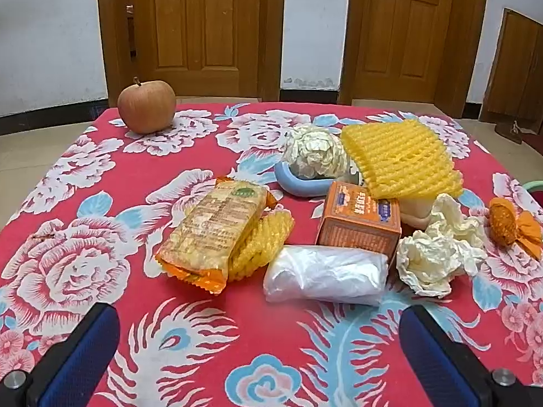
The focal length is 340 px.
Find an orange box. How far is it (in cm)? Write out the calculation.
Pixel: (362, 221)
Edge pixels: (323, 211), (400, 228)
Size in pixels = sqrt((400 - 323)^2 + (228 - 211)^2) = 79 px
True size: about 4.8 cm
Distance = focal length * true size / size in pixels = 340 * 4.8 / 79 = 20.7 cm
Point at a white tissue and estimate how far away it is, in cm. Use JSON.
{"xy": [442, 251], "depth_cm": 18.4}
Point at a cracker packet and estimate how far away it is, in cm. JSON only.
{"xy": [200, 246], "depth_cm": 19.3}
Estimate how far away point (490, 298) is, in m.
0.199
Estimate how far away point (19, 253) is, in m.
0.216
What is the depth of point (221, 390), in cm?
15.3
